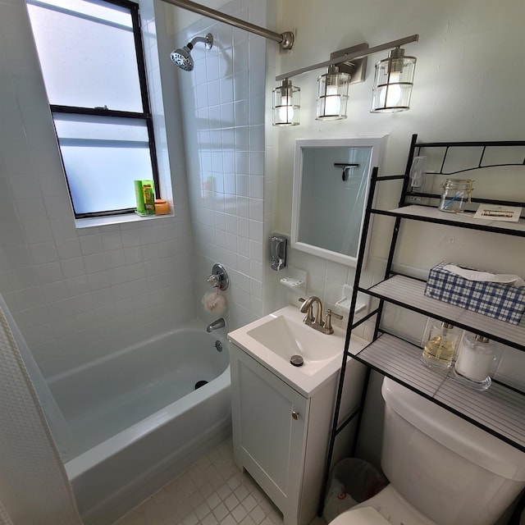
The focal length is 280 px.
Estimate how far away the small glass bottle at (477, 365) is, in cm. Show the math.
Endpoints: (481, 336), (469, 385)
Actual span ≈ 14.8 cm
Span in pixels = √((481 − 469)² + (385 − 336)²) = 50 px
Depth = focal length × actual span ÷ span in pixels = 280 × 14.8 ÷ 50 = 82.9 cm
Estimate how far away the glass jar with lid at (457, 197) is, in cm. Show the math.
Endpoints: (440, 195), (471, 195)
Actual span ≈ 8.9 cm
Span in pixels = 471 − 440 = 31 px
Depth = focal length × actual span ÷ span in pixels = 280 × 8.9 ÷ 31 = 80.4 cm
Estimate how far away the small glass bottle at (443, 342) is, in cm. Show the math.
Endpoints: (444, 322), (433, 368)
Actual span ≈ 15.4 cm
Span in pixels = √((444 − 433)² + (368 − 322)²) = 47 px
Depth = focal length × actual span ÷ span in pixels = 280 × 15.4 ÷ 47 = 91.7 cm
